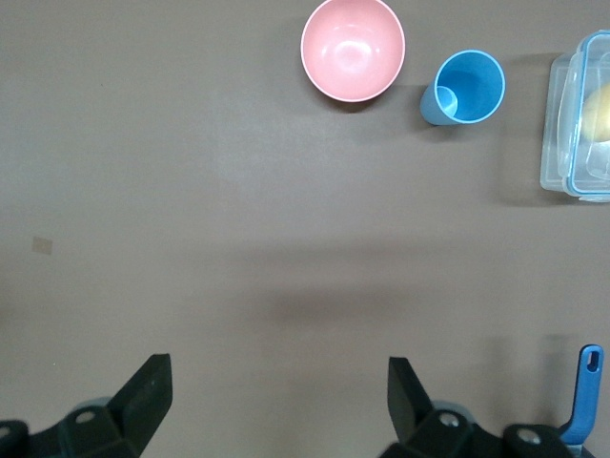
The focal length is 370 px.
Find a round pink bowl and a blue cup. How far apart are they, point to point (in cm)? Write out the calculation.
Round pink bowl: pixel (353, 40), depth ≈ 51.2 cm
Blue cup: pixel (464, 94), depth ≈ 50.7 cm
Gap in the image plane ≈ 17.2 cm
Depth gap = 51.2 − 50.7 = 0.5 cm
Distance = √(gap in the image plane² + depth gap²) = √(17.2² + 0.5²) = 17.2 cm
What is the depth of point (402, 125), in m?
0.541
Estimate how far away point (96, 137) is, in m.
0.546
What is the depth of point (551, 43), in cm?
52.5
